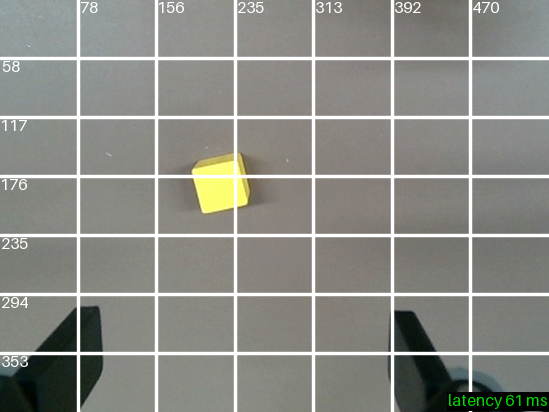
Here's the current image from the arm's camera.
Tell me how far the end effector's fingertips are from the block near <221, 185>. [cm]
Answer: The Euclidean distance from the gripper fingertips to the block near <221, 185> is 34.8 centimeters.
